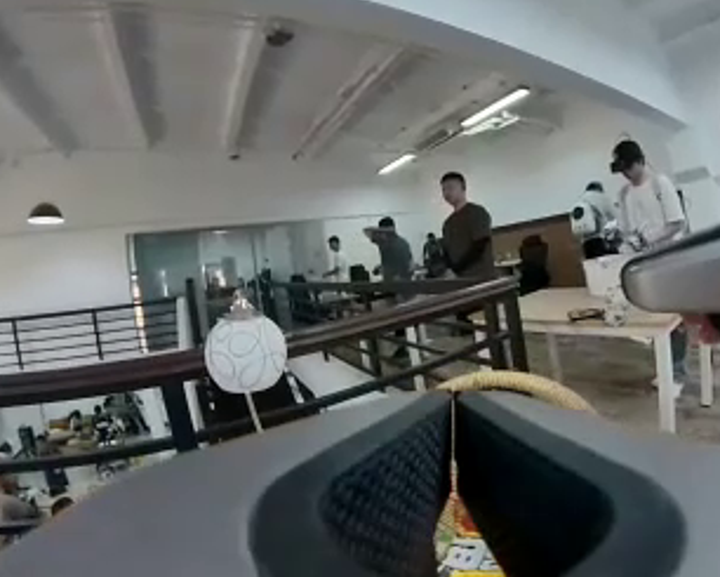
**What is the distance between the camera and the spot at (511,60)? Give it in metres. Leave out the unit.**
1.52

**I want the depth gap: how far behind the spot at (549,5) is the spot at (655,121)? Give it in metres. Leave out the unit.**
0.97

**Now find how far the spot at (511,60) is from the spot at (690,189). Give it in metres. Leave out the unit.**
3.37

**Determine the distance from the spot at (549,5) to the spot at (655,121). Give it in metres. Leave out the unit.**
2.08

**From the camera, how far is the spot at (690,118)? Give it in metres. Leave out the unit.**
2.62

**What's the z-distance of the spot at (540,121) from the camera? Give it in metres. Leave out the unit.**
4.23

